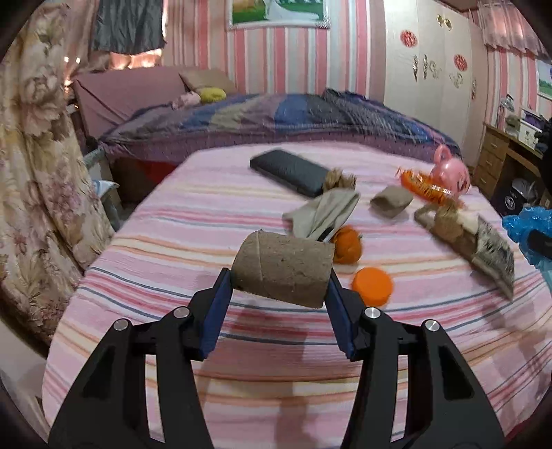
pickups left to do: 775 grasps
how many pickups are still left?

775 grasps

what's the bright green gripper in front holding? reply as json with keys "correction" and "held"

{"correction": "the gripper is black, not bright green", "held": "a rounded brown object"}

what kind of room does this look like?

it looks like a bedroom, with a bed against the back wall.

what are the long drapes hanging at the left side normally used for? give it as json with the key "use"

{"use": "covering a window to block light and give privacy"}

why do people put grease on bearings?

grease cuts friction and wear so the bearing turns smoothly and lasts longer.

Kindly provide the distance between the spot at [283, 268] and the beige cloth at [321, 212]. Answer in a sentence.

The 3D distance between the spot at [283, 268] and the beige cloth at [321, 212] comes to 12.4 centimetres.

Find the distance between the pink striped bed at [173, 242] and the camera. Answer in a sentence.

The range from the camera to the pink striped bed at [173, 242] is 23.1 centimetres.

